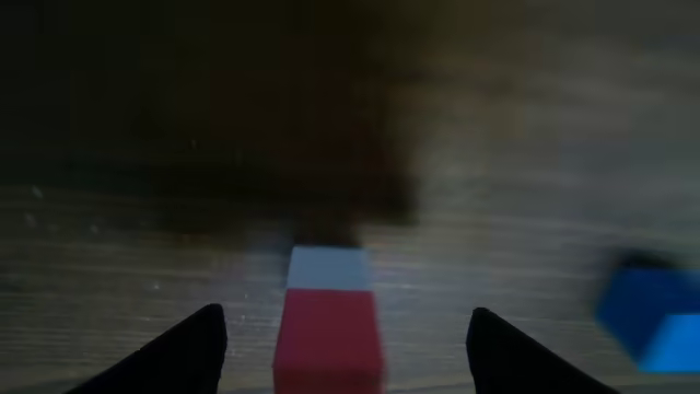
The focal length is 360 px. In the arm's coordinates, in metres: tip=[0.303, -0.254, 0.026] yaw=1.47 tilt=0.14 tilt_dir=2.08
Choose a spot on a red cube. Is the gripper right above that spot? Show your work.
Red cube: pixel (327, 339)
Spot straight below the gripper: (340, 282)
Gap right in the image ≈ -0.004 m
Gap up in the image ≈ 0.007 m (measured parallel to the ground, though from here the point appears below the landing spot)
Image right, in the arm's axes = (cos(yaw), sin(yaw)) = (cos(1.47), sin(1.47)) = (0.101, 0.995)
Image up, in the arm's axes = (-sin(yaw), cos(yaw)) = (-0.995, 0.101)
Move = gap right × image right + gap up × image up = -0.004 × (0.101, 0.995) + 0.007 × (-0.995, 0.101) = (-0.007, -0.003) m
Goal = tip + move = (0.303, -0.254) + (-0.007, -0.003) = (0.296, -0.257) m
Distance to move = √((-0.007)² + (-0.003)²) = 0.008 m
Lined up (within 0.02 m)? 0.008 < 0.02, so yes
